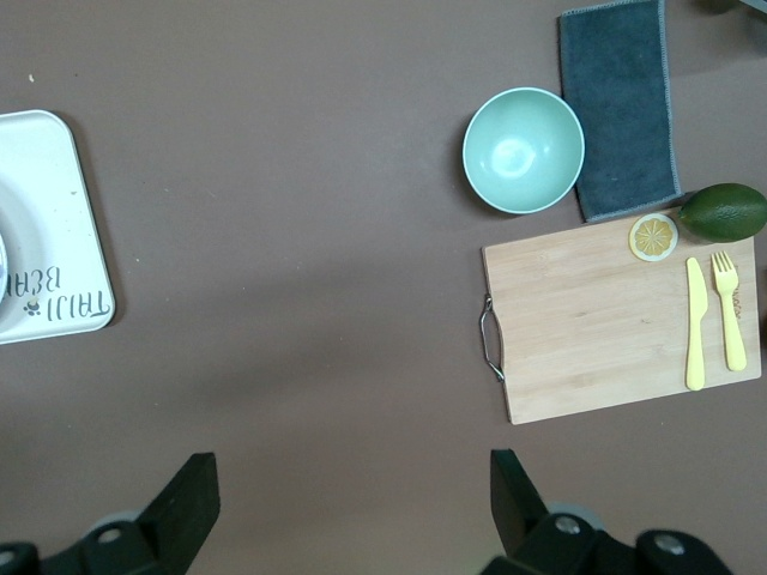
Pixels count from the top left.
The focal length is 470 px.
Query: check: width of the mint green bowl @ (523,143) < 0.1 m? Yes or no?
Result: no
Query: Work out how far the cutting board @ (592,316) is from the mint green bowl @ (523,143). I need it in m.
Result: approximately 0.230 m
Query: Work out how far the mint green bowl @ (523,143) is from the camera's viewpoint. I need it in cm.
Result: approximately 54.0 cm
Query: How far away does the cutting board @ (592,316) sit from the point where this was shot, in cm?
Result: approximately 57.6 cm
